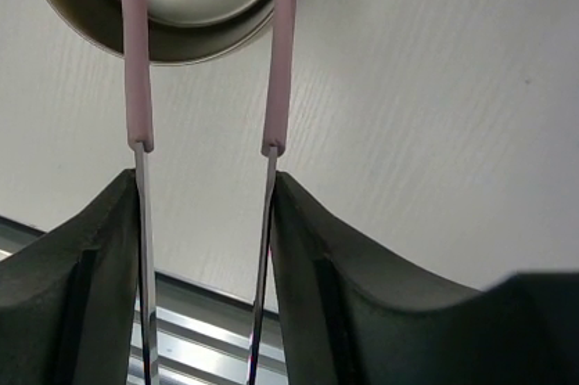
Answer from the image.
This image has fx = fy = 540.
To move the lunch box at (166,49) toward the middle of the image, do I slide it left or right?
[1] left [2] right
2
If air were blown at the lunch box at (166,49) from the photo's middle outward, which way would the lunch box at (166,49) be pushed, right or left?
[1] left [2] right
1
